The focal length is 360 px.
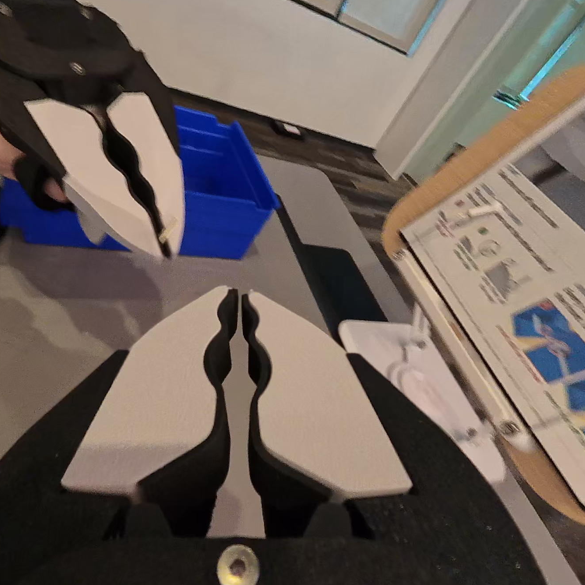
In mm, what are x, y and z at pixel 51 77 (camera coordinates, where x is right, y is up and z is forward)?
(-118, 104, 167)

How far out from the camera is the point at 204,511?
0.264 m

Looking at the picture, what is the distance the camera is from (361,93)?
3.196 m

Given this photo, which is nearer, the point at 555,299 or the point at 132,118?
the point at 132,118

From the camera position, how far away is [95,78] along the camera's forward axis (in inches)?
7.20

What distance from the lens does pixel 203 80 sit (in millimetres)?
2638

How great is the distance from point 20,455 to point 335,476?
0.059 metres

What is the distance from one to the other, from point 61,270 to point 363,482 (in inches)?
15.76

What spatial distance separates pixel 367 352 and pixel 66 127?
0.413 meters

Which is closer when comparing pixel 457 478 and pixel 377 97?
pixel 457 478

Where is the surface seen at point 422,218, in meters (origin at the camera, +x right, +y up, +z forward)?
(0.134, 0.075, 0.415)

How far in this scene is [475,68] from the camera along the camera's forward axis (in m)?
2.922

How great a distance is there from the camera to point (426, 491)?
0.064 metres

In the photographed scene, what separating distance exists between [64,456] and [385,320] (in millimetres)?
534

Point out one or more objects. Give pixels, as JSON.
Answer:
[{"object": "nut", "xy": [232, 290]}]

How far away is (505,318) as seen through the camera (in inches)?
12.96

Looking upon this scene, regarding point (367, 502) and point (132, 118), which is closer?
point (367, 502)

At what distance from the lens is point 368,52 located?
2.983 metres
